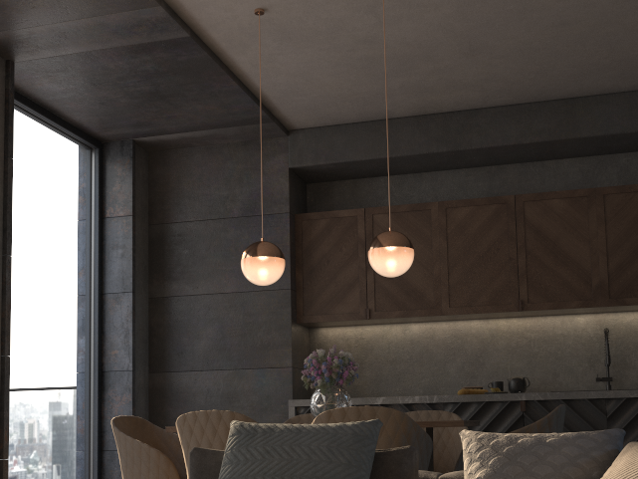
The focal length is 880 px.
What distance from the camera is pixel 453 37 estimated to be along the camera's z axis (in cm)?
543

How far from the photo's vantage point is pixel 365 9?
16.6ft

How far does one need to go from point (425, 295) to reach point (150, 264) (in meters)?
2.22

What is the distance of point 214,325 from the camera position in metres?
6.84

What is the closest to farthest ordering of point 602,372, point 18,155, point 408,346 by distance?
point 18,155, point 602,372, point 408,346

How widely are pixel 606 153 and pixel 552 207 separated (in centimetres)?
69

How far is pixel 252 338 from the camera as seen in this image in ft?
22.1

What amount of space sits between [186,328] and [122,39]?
8.14 ft

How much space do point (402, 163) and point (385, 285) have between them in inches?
37.9

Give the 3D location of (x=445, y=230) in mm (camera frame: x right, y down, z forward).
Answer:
(947, -63, 6635)

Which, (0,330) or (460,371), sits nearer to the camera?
(0,330)

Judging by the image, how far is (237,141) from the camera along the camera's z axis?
23.3 ft

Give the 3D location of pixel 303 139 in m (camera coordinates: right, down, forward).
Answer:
(-0.12, -0.76, 6.94)

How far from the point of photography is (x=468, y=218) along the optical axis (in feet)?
21.7

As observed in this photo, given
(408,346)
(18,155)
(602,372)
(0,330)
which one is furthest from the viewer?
(408,346)

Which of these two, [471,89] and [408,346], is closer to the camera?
[471,89]

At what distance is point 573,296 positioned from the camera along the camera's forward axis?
20.6 feet

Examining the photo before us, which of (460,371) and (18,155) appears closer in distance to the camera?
(18,155)

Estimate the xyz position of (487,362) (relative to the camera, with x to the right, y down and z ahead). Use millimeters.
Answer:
(1293, 947, 6698)

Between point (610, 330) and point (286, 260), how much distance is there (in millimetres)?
2490

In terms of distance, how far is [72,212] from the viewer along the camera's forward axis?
21.5 ft

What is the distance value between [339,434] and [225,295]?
421cm

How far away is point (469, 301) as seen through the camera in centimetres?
649
